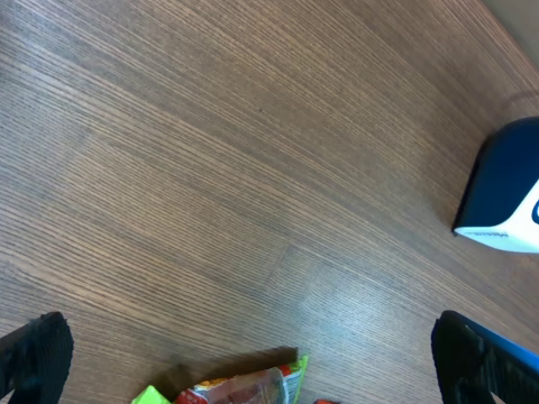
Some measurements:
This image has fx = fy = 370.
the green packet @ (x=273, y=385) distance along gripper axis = 0.114 m
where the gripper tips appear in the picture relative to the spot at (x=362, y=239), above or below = below
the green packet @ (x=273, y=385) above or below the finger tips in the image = below
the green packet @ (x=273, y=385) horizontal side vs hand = right
